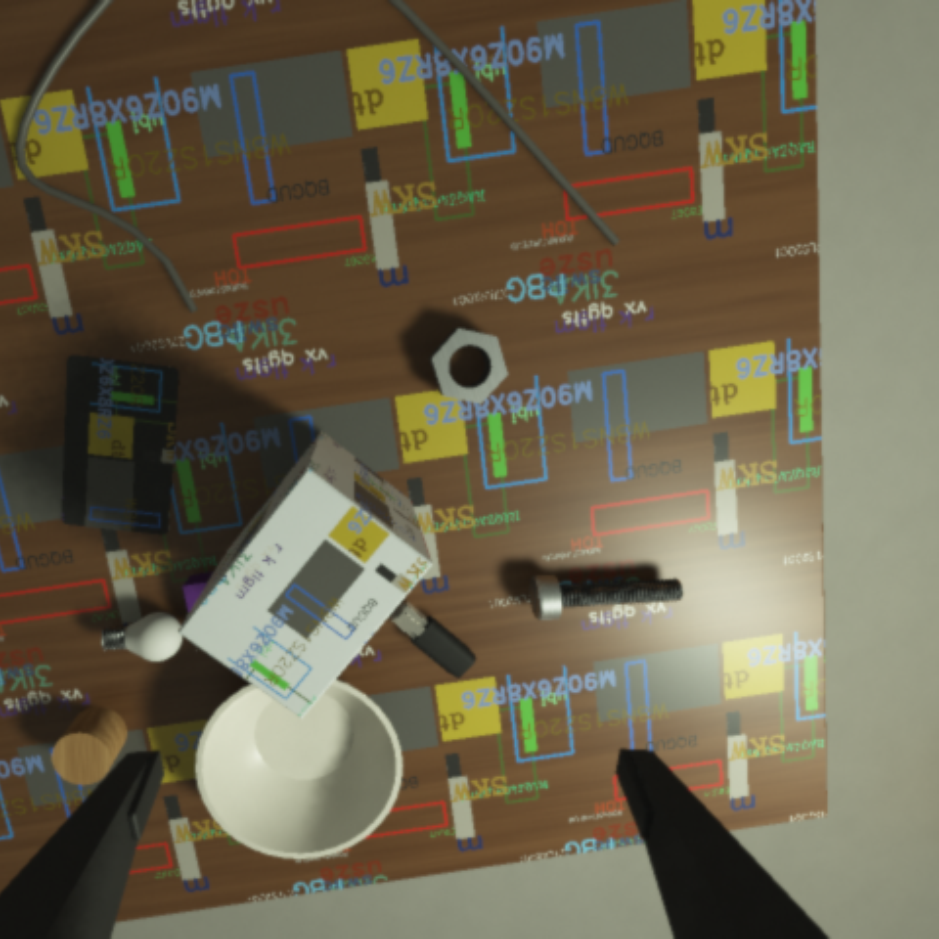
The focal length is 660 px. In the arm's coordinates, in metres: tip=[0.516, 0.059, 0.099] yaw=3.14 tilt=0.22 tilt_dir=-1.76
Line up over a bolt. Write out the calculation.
Bolt: pixel (587, 593)
Spot straight below the gripper: (373, 563)
Gap right in the picture ≈ 0.111 m
Gap up in the picture ≈ -0.048 m
Picture right, in the arm's axes = (cos(yaw), sin(yaw)) = (cos(3.14), sin(3.14)) = (-1.000, 0.002)
Picture up, in the arm's axes = (-sin(yaw), cos(yaw)) = (-0.002, -1.000)
Move = gap right · picture right + gap up · picture up = 0.111 · (-1.000, 0.002) + (-0.048) · (-0.002, -1.000) = (-0.111, 0.048) m
Goal = tip + move = (0.516, 0.059) + (-0.111, 0.048) = (0.405, 0.107) m
Distance to move = √((-0.111)² + 0.048²) = 0.121 m
Already lined up (within 0.02 m)? 0.121 ≥ 0.02, so no
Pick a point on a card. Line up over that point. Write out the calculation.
Card: pixel (118, 445)
Spot straight below the gripper: (373, 563)
Gap right in the picture ≈ -0.125 m
Gap up in the picture ≈ 0.032 m
Picture right, in the arm's axes = (cos(yaw), sin(yaw)) = (cos(3.14), sin(3.14)) = (-1.000, 0.002)
Picture up, in the arm's axes = (-sin(yaw), cos(yaw)) = (-0.002, -1.000)
Move = gap right · picture right + gap up · picture up = -0.125 · (-1.000, 0.002) + 0.032 · (-0.002, -1.000) = (0.125, -0.032) m
Goal = tip + move = (0.516, 0.059) + (0.125, -0.032) = (0.641, 0.027) m
Distance to move = √(0.125² + (-0.032)²) = 0.129 m
Already lined up (within 0.02 m)? 0.129 ≥ 0.02, so no
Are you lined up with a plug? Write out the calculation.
Plug: pixel (435, 640)
Spot straight below the gripper: (373, 563)
Gap right in the picture ≈ 0.033 m
Gap up in the picture ≈ -0.073 m
Picture right, in the arm's axes = (cos(yaw), sin(yaw)) = (cos(3.14), sin(3.14)) = (-1.000, 0.002)
Picture up, in the arm's axes = (-sin(yaw), cos(yaw)) = (-0.002, -1.000)
Move = gap right · picture right + gap up · picture up = 0.033 · (-1.000, 0.002) + (-0.073) · (-0.002, -1.000) = (-0.033, 0.073) m
Goal = tip + move = (0.516, 0.059) + (-0.033, 0.073) = (0.483, 0.132) m
Distance to move = √((-0.033)² + 0.073²) = 0.080 m
Lined up (within 0.02 m)? 0.080 ≥ 0.02, so no
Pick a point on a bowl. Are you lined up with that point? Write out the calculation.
Bowl: pixel (300, 771)
Spot straight below the gripper: (373, 563)
Gap right in the picture ≈ -0.041 m
Gap up in the picture ≈ -0.152 m
Picture right, in the arm's axes = (cos(yaw), sin(yaw)) = (cos(3.14), sin(3.14)) = (-1.000, 0.002)
Picture up, in the arm's axes = (-sin(yaw), cos(yaw)) = (-0.002, -1.000)
Move = gap right · picture right + gap up · picture up = -0.041 · (-1.000, 0.002) + (-0.152) · (-0.002, -1.000) = (0.041, 0.152) m
Goal = tip + move = (0.516, 0.059) + (0.041, 0.152) = (0.557, 0.211) m
Distance to move = √(0.041² + 0.152²) = 0.157 m
Lined up (within 0.02 m)? 0.157 ≥ 0.02, so no
